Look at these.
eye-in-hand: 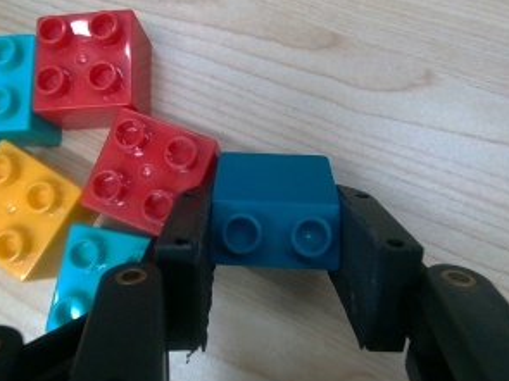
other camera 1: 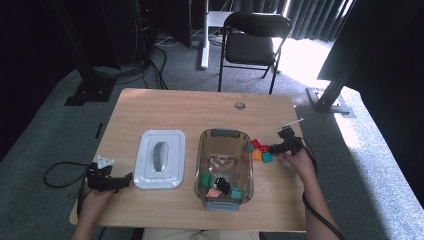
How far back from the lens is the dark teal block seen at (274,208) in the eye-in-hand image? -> It's roughly 84 mm from the lens.
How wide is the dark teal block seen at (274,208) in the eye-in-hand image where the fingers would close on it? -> Close to 28 mm.
